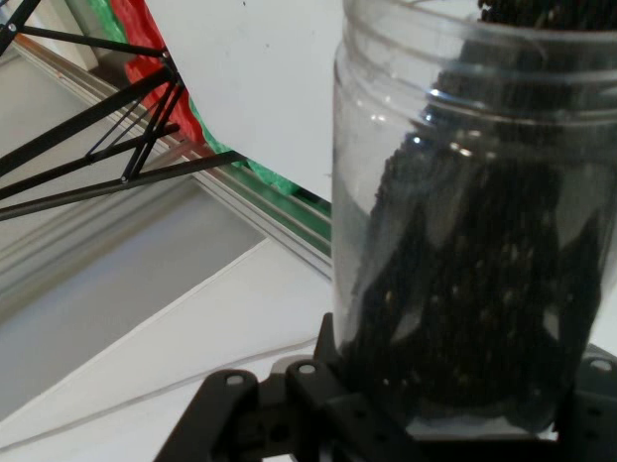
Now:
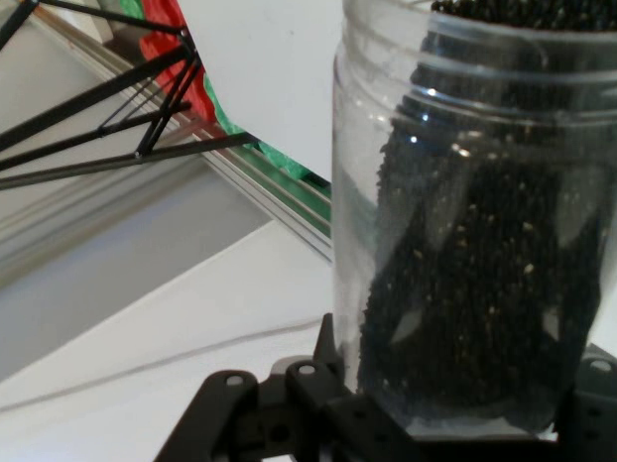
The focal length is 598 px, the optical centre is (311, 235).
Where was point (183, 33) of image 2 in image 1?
[164, 55]
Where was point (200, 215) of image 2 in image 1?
[194, 237]
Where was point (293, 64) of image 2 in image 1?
[272, 81]
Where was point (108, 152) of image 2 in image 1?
[98, 178]
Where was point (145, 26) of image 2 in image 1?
[129, 50]
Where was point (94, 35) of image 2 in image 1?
[79, 62]
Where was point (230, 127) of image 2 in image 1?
[218, 146]
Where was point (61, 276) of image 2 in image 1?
[56, 307]
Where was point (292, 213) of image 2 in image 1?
[285, 229]
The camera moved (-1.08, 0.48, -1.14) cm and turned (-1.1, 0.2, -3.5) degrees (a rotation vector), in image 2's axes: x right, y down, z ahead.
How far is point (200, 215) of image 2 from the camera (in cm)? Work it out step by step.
Same point in image 1: (194, 237)
Lens distortion: small
Without the rotation = (194, 237) rotated by (1.1, -0.2, 3.5) degrees = (192, 218)
Parallax in x = 192 - 200 = -8 px, too small to triangulate
Estimated depth ≈ 98.8 cm
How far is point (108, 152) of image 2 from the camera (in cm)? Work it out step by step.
Same point in image 1: (98, 178)
Lens distortion: small
Without the rotation = (98, 178) rotated by (1.1, -0.2, 3.5) degrees = (99, 153)
Parallax in x = 99 - 108 = -9 px, too small to triangulate
Estimated depth ≈ 109.5 cm
